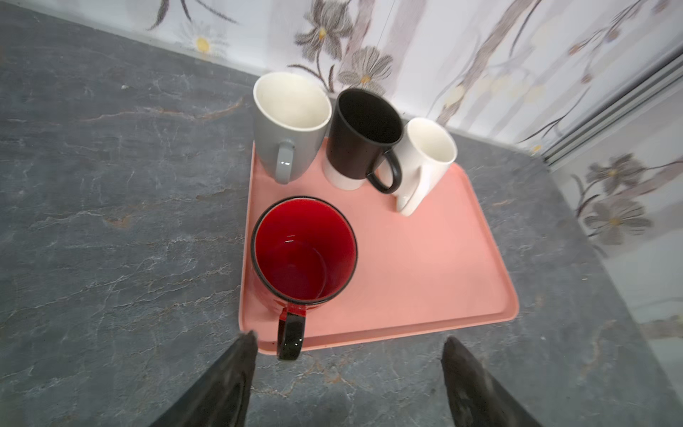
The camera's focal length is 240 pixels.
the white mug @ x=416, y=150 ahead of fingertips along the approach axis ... 25.0 centimeters
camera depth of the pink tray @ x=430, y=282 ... 32.8 centimeters
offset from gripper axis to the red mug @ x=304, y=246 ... 4.9 centimeters left and 7.0 centimeters down
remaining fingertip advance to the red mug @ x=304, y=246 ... 16.7 centimeters
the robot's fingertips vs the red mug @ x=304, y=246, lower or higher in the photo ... Lower
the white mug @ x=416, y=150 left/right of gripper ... Right
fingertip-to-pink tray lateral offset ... 11.4 centimeters right
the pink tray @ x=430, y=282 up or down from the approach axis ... Down
